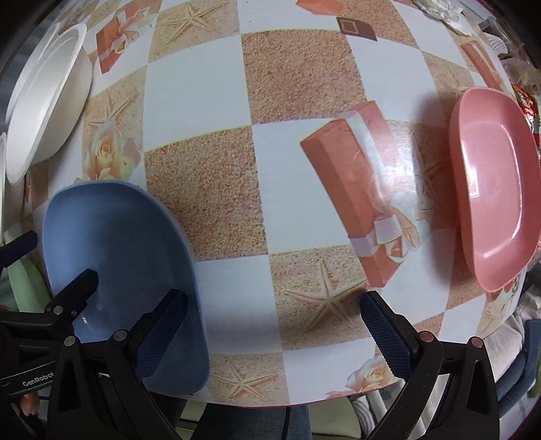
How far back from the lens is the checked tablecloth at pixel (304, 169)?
11.0 centimetres
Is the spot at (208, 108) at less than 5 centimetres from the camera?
no
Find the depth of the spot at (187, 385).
12.9 centimetres
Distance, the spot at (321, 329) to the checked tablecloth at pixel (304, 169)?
10.4 centimetres
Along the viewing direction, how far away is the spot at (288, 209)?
11.4 centimetres
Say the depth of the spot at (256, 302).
12.5 centimetres
